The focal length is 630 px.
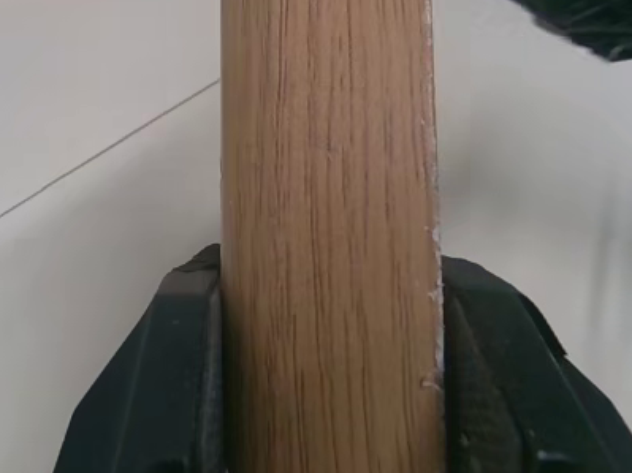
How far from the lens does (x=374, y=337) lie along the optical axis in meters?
0.078

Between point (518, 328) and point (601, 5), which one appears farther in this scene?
point (601, 5)

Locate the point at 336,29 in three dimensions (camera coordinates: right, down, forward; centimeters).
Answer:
(0.3, -2.8, 8.4)

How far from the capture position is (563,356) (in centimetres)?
7.2

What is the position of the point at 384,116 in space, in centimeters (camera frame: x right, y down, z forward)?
(0.9, -1.6, 8.2)

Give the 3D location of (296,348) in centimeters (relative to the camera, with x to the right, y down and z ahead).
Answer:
(-0.2, 1.4, 7.8)

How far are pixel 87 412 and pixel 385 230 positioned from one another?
40mm

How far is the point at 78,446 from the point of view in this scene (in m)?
0.062

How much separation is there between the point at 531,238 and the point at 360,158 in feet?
0.960

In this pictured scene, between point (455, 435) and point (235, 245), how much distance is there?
0.036 m

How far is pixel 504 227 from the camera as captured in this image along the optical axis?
0.352m

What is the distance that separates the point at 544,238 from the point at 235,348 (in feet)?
1.002

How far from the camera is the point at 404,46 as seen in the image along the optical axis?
84 millimetres

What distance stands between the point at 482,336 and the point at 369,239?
0.68 inches

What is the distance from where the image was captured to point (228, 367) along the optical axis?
0.081 meters

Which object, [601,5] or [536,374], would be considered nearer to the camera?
[536,374]

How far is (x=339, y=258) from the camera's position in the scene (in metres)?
0.078

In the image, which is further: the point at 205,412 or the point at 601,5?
the point at 601,5

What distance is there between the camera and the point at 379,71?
0.272ft

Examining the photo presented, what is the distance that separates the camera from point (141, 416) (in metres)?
0.063
